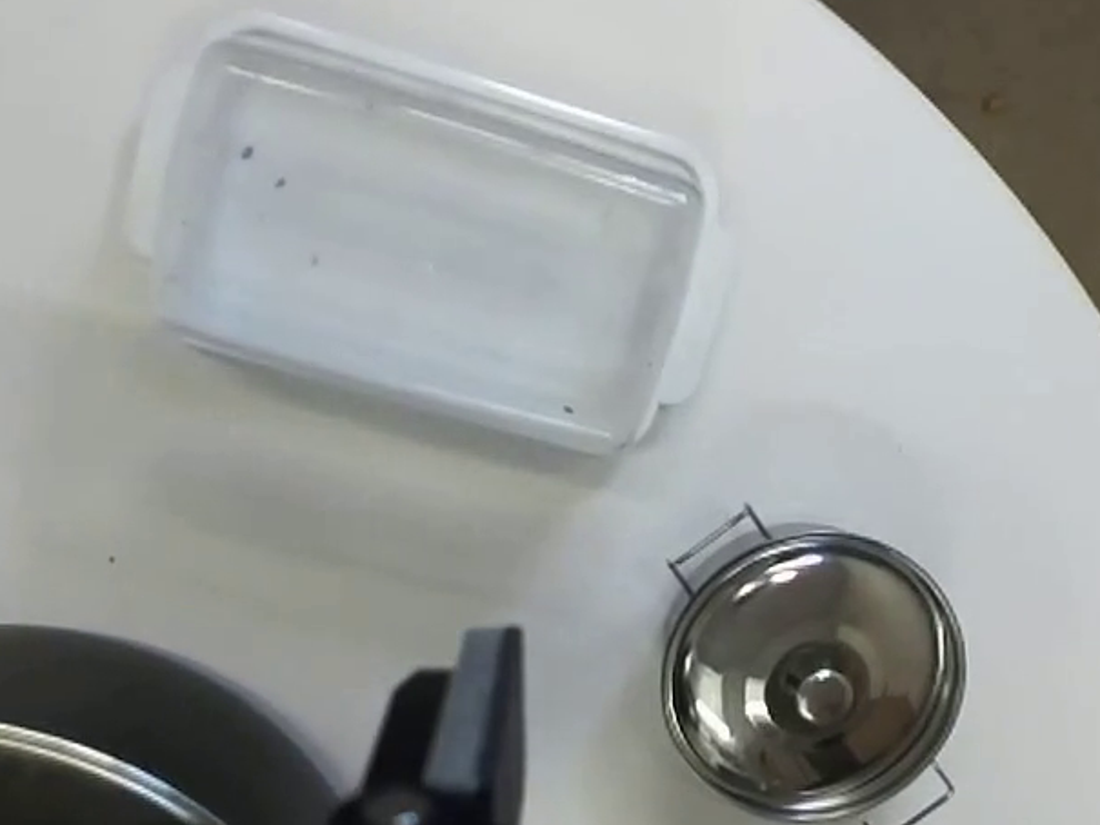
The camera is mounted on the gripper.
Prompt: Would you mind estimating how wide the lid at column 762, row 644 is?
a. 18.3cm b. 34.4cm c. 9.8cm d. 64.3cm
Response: c

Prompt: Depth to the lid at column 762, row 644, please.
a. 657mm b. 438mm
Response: b

